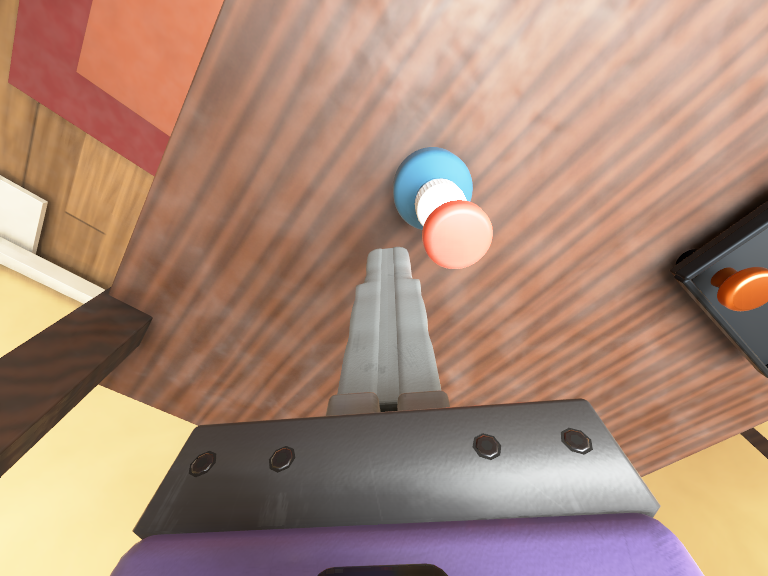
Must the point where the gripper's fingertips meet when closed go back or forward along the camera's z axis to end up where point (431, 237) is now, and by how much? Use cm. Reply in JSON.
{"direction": "back", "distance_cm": 2.0}

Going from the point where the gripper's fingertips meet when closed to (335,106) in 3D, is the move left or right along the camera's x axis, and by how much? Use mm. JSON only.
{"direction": "left", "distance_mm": 38}

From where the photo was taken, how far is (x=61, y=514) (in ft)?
2.515

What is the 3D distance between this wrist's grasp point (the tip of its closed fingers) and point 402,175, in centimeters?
8.6

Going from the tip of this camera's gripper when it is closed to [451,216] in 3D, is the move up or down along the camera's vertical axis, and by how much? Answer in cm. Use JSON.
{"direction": "up", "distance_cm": 1.9}

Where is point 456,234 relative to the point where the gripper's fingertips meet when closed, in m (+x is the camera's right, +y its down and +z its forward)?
(0.032, -0.011, -0.021)

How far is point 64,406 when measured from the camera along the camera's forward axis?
243 mm

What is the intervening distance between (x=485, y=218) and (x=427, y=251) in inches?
1.22

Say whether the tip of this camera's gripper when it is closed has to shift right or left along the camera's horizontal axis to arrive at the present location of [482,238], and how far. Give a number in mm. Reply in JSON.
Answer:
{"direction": "right", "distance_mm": 45}

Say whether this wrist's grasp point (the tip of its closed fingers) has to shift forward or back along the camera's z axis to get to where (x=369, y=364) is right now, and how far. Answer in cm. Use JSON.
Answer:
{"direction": "back", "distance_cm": 8.0}

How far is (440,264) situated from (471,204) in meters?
0.032

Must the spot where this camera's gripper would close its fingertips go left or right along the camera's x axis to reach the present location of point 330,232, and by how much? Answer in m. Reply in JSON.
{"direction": "left", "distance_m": 0.050}

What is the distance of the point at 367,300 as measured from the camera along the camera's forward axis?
11.9 centimetres

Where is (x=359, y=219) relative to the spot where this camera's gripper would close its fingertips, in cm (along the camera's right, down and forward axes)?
(-2.4, -4.5, 9.6)

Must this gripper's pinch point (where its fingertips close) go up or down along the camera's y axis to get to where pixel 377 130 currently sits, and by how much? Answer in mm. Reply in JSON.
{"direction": "up", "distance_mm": 104}

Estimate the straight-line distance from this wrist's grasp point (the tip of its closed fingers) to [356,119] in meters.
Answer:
0.126

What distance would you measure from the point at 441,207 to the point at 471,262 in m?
0.032

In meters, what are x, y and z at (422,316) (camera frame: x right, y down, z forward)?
(0.013, 0.010, 0.106)

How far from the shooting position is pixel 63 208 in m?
1.066

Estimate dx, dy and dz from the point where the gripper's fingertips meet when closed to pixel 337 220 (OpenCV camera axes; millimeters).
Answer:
(-43, -44, 96)
